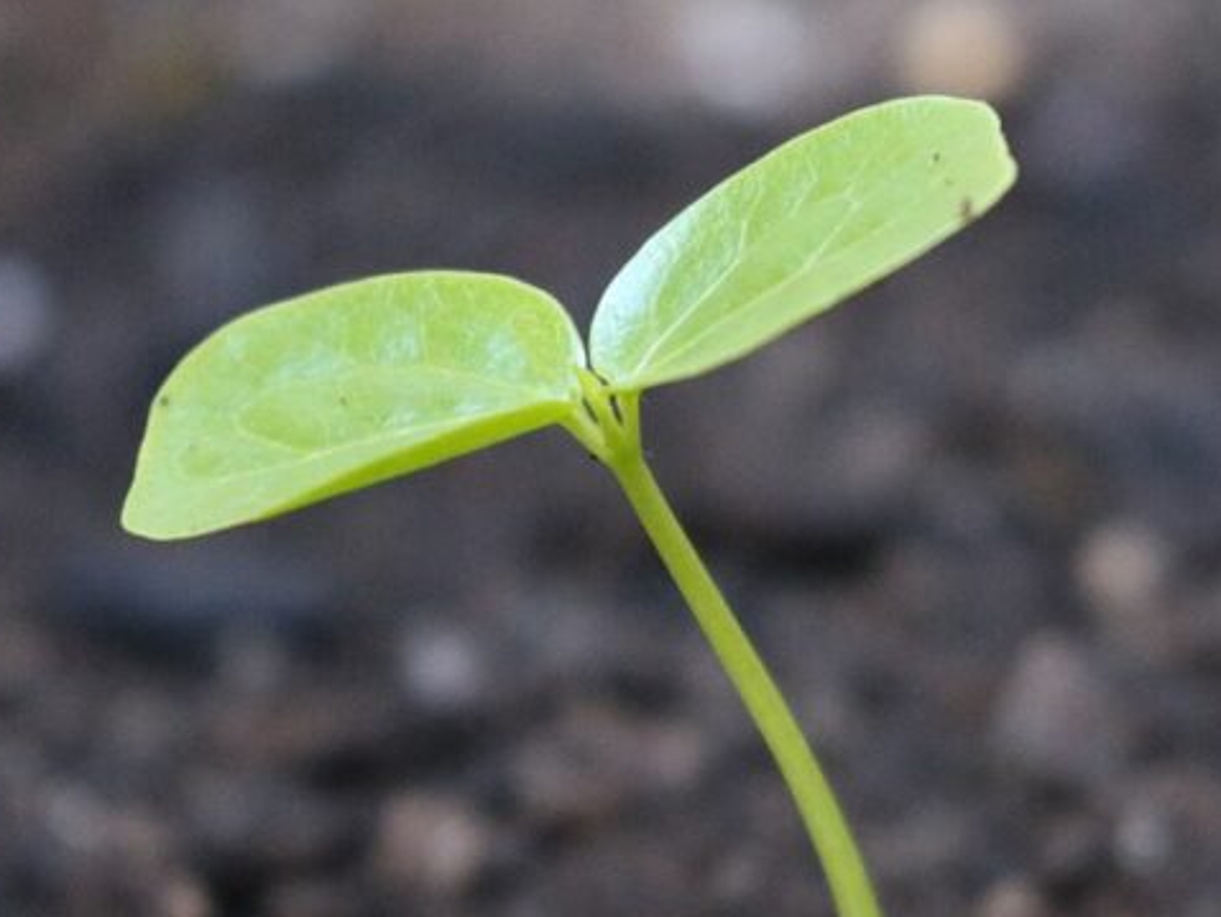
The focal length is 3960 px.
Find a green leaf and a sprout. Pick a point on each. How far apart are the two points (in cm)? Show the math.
Green leaf: at (351, 397), depth: about 19.7 cm
Sprout: at (537, 369), depth: about 19.7 cm
Difference in the image plane: about 0.9 cm
Depth difference = 19.7 - 19.7 = 0.0 cm
Total distance = sqrt(difference in the image plane^2 + depth difference^2) = sqrt(0.9^2 + 0.0^2) = 0.9 cm
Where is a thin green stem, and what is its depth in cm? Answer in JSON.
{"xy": [834, 849], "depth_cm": 21.6}
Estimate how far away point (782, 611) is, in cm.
29.1
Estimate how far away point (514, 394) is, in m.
0.196
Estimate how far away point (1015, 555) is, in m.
0.295
